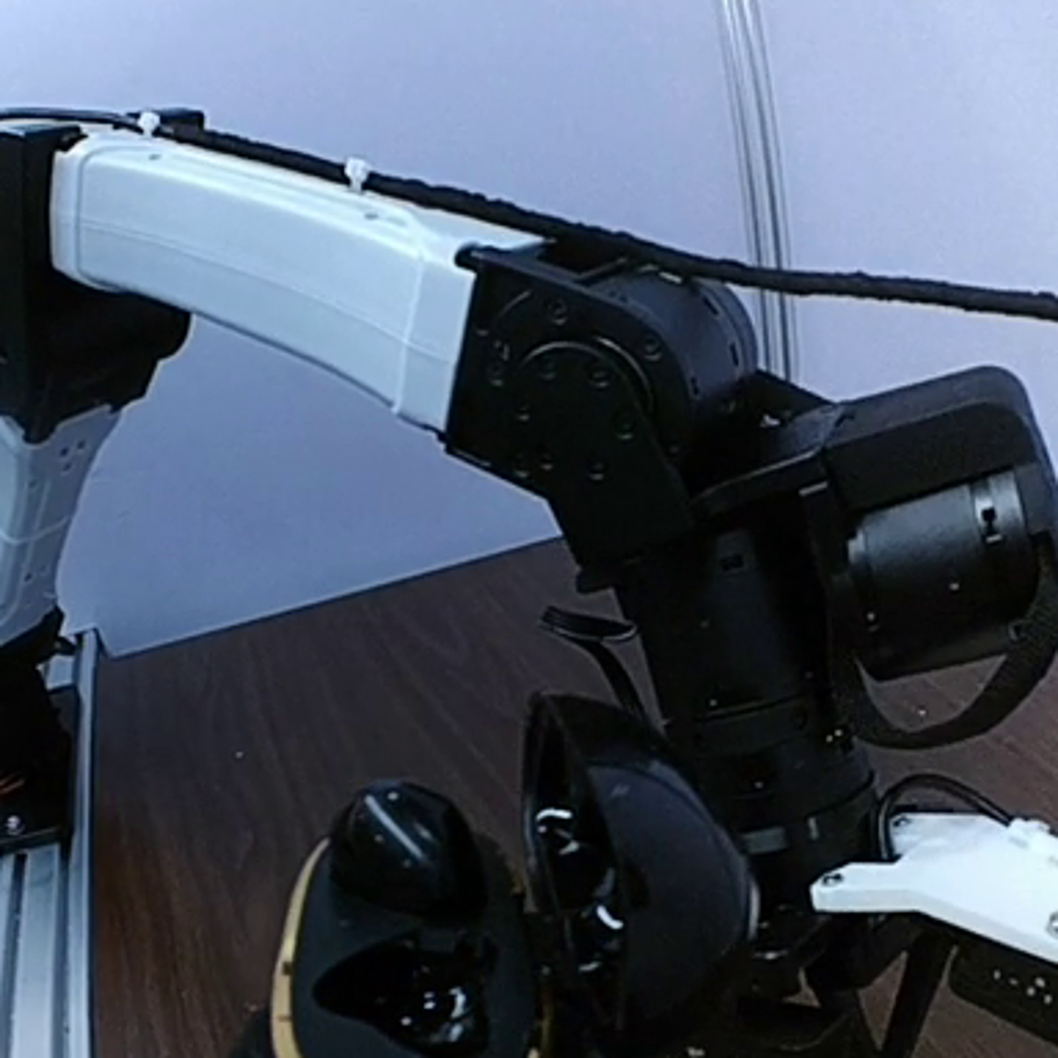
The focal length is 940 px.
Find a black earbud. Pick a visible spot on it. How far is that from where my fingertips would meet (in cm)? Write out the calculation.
Where the fingertips would meet: at (408, 1053), depth ≈ 9.2 cm
Black earbud: at (400, 855), depth ≈ 8.6 cm
Forward = object depth − fingertip depth = 8.6 − 9.2 = -0.6 cm
Right of the fingertips ≈ -0.1 cm
Down from the fingertips ≈ -2.6 cm
Straight-line distance = √(forward² + right² + down²) = √((-0.6)² + (-0.1)² + (-2.6)²) = 2.7 cm
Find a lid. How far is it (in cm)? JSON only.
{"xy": [590, 841], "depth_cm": 8.9}
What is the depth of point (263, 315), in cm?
28.0
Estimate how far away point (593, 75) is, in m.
0.77
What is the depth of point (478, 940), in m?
0.08
